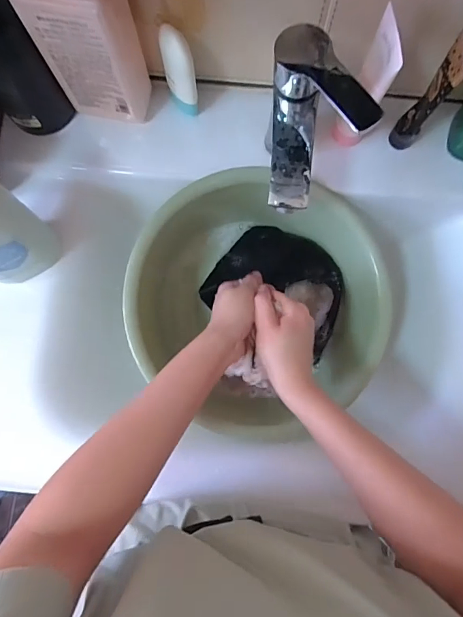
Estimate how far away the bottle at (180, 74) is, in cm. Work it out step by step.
Edges: (169, 24), (188, 114)
Real span ~ 10.3 cm
Span in pixels = sqrt((188 - 169)**2 + (114 - 24)**2) = 92 px
Focal length ~ 410 px
Depth = focal length * real span / span in pixels = 410 * 10.3 / 92 = 45.9 cm
